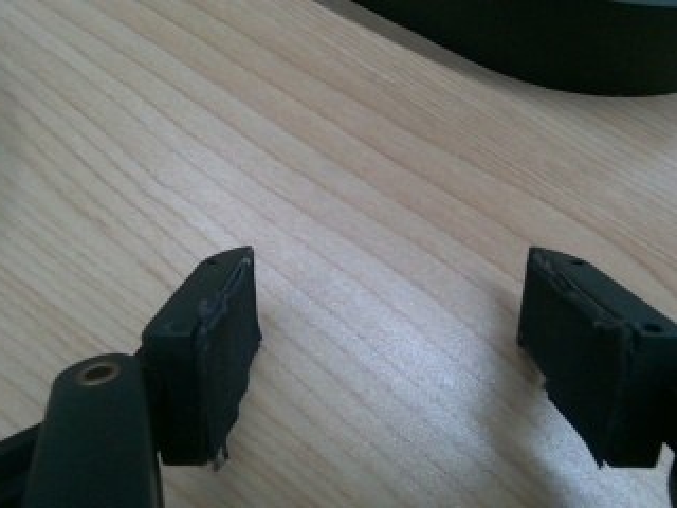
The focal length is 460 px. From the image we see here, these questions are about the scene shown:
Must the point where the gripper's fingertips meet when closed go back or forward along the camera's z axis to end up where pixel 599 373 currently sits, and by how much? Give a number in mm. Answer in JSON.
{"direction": "back", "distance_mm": 44}

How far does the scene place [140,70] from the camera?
147mm

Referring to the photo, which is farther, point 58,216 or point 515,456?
point 58,216

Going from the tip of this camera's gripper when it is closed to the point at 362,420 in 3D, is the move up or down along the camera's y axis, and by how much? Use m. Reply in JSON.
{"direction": "down", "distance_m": 0.030}

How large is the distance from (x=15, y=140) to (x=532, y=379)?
0.155 m

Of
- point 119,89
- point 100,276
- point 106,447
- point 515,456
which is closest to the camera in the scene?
point 106,447

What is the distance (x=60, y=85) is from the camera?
0.477ft

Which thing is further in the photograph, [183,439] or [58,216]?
[58,216]

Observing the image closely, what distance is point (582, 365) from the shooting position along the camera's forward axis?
0.072 meters

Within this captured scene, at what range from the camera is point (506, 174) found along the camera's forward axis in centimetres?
12.7

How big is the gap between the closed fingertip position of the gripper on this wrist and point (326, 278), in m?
0.015

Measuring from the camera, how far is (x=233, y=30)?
154 millimetres

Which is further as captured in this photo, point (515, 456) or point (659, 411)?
point (515, 456)

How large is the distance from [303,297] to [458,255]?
0.133ft

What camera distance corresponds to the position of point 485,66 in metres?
0.144

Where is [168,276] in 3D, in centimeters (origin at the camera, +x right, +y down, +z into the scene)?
(-4.3, 0.6, 11.6)

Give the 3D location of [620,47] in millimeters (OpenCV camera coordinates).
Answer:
(77, -56, 122)

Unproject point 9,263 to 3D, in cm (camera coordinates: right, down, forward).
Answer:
(-8.4, 0.2, 11.9)

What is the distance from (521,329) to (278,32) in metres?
0.120

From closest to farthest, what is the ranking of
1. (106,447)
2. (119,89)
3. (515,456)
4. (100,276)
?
(106,447) < (515,456) < (100,276) < (119,89)

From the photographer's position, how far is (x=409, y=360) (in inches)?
4.15

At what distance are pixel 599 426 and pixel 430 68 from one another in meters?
0.114

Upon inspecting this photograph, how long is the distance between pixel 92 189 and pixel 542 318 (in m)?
0.118

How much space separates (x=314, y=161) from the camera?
5.12 inches

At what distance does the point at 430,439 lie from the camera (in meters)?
0.098

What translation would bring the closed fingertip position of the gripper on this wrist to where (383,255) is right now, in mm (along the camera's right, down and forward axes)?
(0, -6, 5)

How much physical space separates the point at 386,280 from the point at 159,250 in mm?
58
